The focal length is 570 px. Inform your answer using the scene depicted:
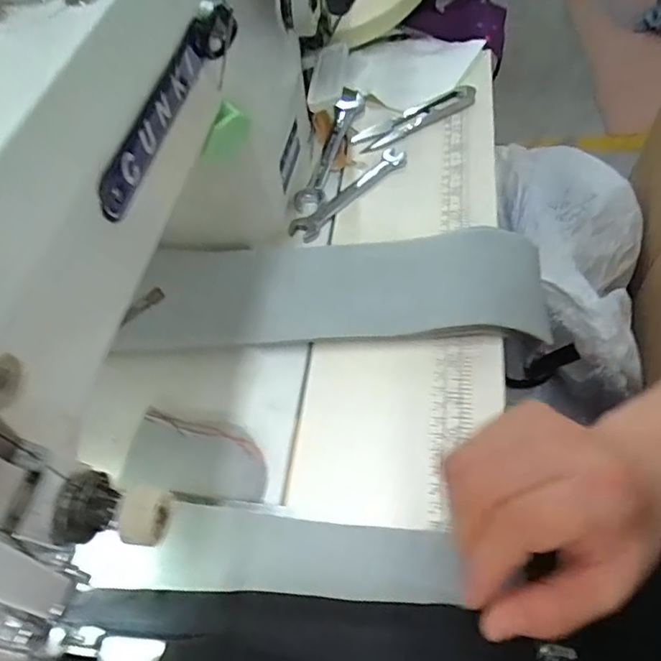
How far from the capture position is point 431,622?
0.26 m

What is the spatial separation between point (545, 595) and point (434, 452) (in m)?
0.10

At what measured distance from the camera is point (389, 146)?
0.47 m

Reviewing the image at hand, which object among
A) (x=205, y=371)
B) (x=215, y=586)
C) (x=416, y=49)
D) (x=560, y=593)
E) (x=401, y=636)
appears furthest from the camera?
(x=416, y=49)

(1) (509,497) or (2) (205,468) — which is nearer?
(1) (509,497)

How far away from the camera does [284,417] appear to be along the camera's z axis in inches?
13.36

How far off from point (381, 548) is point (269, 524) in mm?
61

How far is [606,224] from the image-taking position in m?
1.00

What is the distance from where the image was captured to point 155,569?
0.29 m

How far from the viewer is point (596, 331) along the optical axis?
71.4 cm

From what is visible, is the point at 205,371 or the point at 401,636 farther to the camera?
the point at 205,371

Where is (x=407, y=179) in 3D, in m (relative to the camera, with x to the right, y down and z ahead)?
(0.060, -0.117, 0.439)

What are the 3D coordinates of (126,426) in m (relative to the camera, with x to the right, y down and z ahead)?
(-0.123, 0.058, 0.341)

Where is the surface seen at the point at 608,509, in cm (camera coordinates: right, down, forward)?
(11.0, 7.1, 22.4)

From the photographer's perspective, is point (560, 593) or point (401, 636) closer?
point (560, 593)

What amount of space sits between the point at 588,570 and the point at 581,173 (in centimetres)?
98.7

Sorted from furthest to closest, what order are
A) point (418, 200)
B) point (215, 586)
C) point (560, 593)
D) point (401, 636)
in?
point (418, 200) > point (215, 586) > point (401, 636) > point (560, 593)

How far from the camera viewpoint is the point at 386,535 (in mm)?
294

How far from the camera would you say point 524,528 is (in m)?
0.23

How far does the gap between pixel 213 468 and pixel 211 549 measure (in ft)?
0.15

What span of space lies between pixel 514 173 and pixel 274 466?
78.2 cm

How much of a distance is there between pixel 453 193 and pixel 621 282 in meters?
0.71

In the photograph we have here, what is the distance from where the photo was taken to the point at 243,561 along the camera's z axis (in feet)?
0.96
